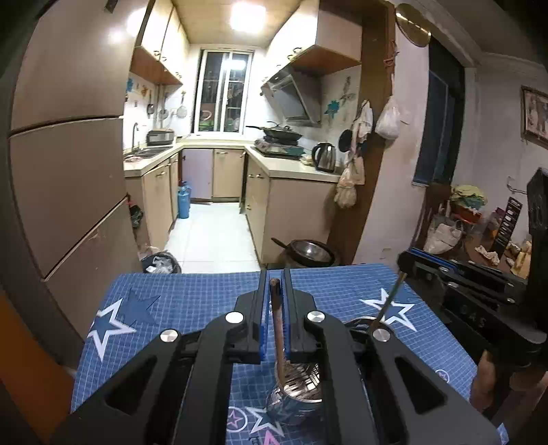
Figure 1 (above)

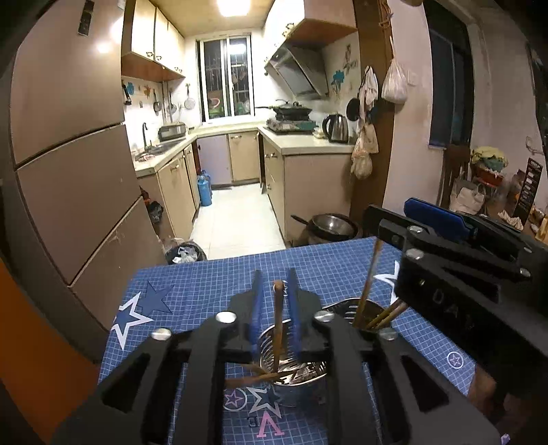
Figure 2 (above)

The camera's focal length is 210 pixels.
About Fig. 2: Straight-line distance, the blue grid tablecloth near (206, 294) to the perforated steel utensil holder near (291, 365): 0.23 metres.
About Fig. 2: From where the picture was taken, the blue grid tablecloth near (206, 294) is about 0.41 metres away.
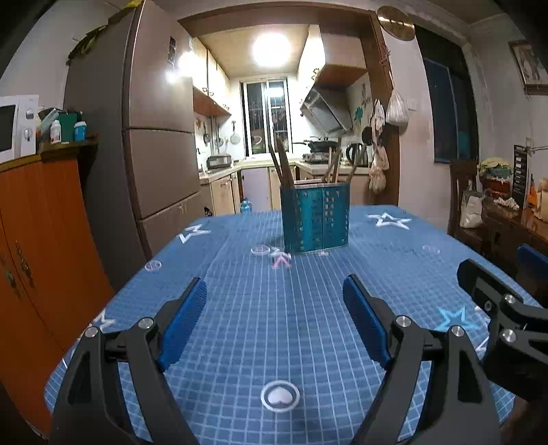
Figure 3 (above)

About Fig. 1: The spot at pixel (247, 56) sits 2.35 metres from the camera.
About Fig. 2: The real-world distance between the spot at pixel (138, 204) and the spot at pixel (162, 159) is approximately 0.63 metres.
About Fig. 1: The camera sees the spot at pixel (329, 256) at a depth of 1.42 metres.
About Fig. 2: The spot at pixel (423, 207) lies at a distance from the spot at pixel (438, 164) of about 1.53 metres.
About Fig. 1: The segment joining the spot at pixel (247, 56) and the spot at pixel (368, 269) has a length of 3.28 metres.
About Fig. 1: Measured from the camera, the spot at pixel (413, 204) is 1.32 metres away.
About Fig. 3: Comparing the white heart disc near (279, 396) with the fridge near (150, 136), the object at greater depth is the fridge.
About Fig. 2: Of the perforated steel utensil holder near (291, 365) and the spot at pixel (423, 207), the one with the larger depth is the perforated steel utensil holder near (291, 365).
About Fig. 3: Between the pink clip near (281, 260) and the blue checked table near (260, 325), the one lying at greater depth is the pink clip.
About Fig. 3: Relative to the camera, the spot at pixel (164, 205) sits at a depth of 0.82 metres.
